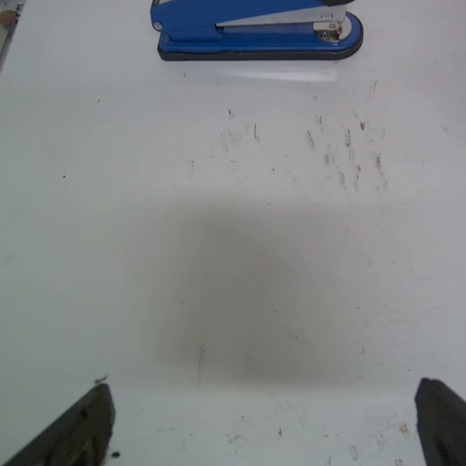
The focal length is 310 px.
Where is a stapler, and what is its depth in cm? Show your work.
Pixel: (267, 9)
Edges: (152, 4), (348, 3)
Span in pixels = sqrt((348 - 152)^2 + (4 - 3)^2) = 196 px
True span: about 13.3 cm
Depth = focal length * true span / span in pixels = 310 * 13.3 / 196 = 21.0 cm
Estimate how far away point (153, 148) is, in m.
0.221
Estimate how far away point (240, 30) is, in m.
0.233
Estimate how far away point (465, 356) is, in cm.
16.3
